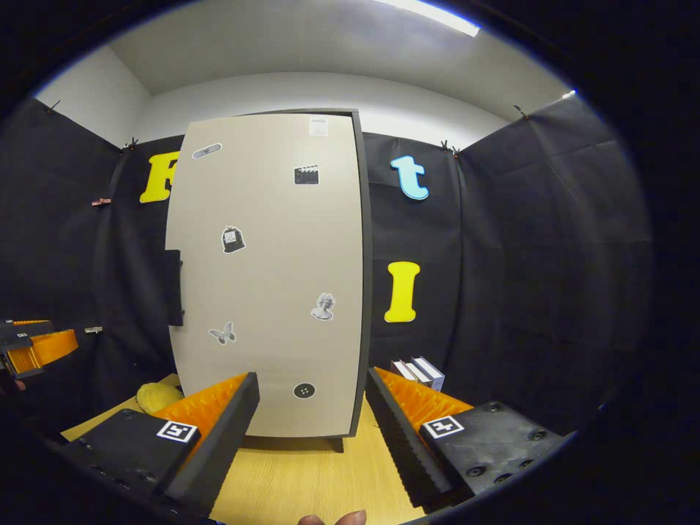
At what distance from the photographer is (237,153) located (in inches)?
12.96

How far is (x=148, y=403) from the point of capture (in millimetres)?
336

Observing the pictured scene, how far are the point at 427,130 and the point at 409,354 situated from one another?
56.50 inches

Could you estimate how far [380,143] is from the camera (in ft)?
3.539

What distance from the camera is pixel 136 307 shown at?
54.1cm

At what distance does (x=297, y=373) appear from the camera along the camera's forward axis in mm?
353

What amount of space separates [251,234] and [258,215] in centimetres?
3.7

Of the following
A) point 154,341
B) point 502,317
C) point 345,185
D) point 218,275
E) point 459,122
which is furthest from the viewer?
point 459,122

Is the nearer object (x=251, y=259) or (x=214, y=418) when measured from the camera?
(x=214, y=418)

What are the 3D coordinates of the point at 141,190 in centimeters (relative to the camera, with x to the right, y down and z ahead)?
(-75.7, -32.3, 56.9)

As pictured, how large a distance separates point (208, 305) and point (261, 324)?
9.2cm

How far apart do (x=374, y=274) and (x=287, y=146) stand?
29.42 inches

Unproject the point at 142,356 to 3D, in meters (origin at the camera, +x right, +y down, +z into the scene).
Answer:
(-0.743, 0.400, 0.536)

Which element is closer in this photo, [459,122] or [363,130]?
[363,130]

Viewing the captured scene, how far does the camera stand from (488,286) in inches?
36.81

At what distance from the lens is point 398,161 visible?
1.087m

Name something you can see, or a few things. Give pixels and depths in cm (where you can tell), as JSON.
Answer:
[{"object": "cabinet", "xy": [275, 277], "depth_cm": 34.7}, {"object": "tabletop", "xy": [290, 482]}]

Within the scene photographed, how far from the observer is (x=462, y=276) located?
1.094m
